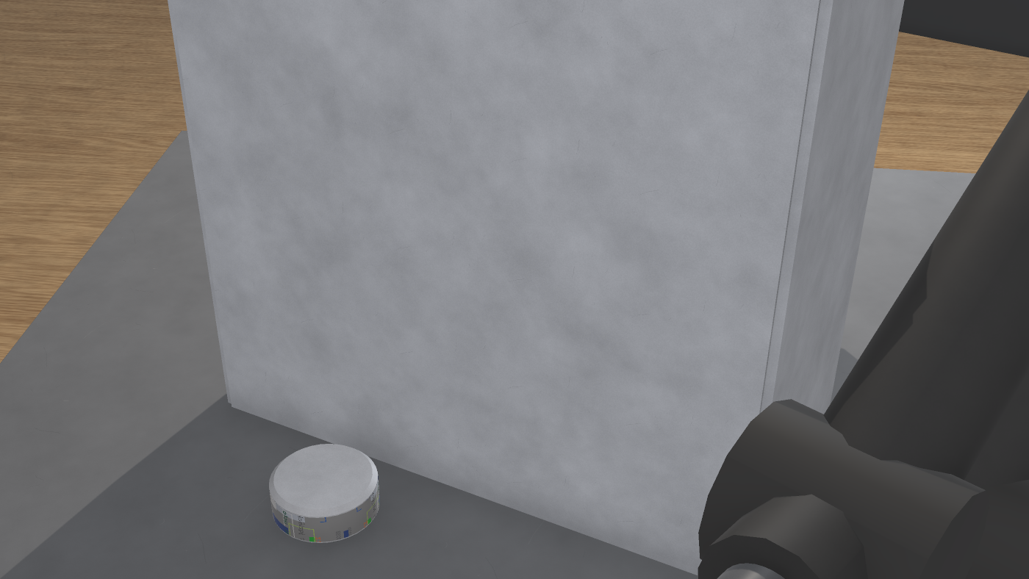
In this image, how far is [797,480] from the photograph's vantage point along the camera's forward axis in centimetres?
54.6

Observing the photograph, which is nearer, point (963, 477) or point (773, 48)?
point (963, 477)

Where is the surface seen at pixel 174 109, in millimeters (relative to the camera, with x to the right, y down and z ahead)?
(-952, -505, 3443)

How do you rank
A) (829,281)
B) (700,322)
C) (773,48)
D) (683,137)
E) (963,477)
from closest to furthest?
(963,477), (773,48), (683,137), (700,322), (829,281)

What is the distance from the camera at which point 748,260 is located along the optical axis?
77.1cm

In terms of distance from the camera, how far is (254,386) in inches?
41.87

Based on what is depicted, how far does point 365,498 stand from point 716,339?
31.0 cm

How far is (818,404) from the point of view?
1.017 m

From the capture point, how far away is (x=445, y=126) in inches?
32.71

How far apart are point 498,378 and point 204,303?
1.422 ft

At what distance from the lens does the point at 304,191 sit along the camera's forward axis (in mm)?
922

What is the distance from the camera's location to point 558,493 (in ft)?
3.125

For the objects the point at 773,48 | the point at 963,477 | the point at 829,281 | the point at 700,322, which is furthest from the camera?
the point at 829,281

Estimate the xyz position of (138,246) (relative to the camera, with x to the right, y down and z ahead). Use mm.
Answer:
(-405, -46, 1326)

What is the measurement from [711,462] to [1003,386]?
321 mm

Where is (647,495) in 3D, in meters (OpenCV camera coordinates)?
(0.099, 0.152, 0.909)

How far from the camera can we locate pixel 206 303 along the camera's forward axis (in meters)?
1.233

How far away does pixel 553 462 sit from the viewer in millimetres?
939

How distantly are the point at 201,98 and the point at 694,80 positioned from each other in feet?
1.298

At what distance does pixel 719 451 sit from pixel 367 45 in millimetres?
369

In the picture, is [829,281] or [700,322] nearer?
[700,322]

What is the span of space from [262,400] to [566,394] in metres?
0.309
